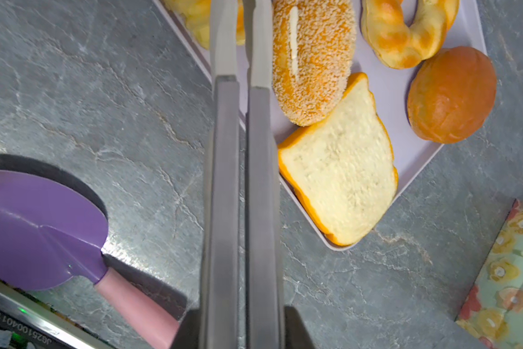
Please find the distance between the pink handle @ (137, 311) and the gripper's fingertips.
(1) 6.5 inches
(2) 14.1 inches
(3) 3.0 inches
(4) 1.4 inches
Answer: 1
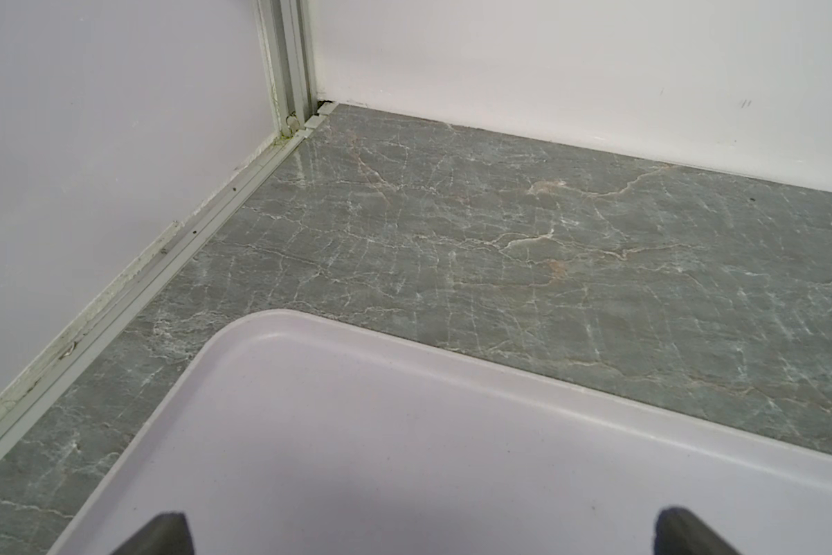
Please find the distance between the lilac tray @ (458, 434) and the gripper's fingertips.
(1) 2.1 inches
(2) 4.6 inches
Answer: 2
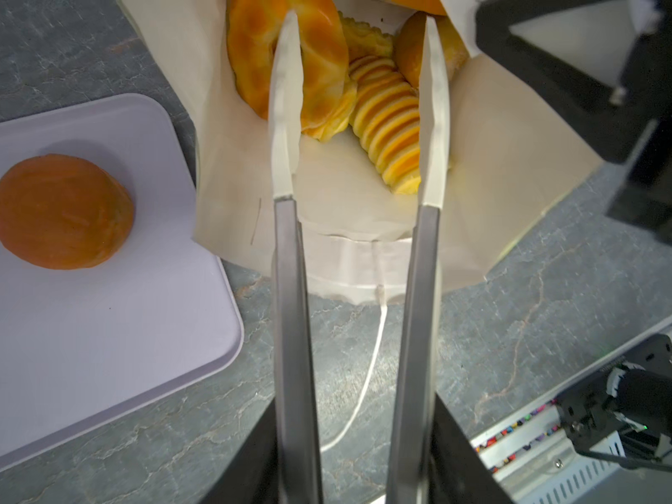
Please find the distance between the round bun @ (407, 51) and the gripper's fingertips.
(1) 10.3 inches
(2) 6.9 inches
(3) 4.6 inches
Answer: 1
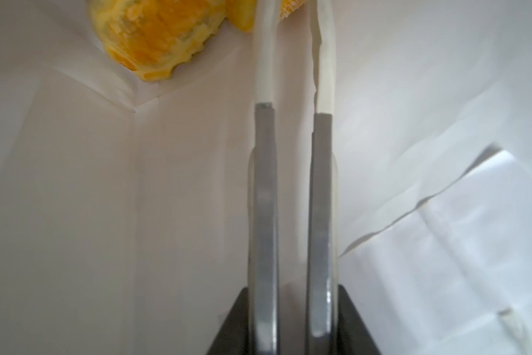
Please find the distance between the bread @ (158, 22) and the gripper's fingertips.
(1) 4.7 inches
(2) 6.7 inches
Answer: 2
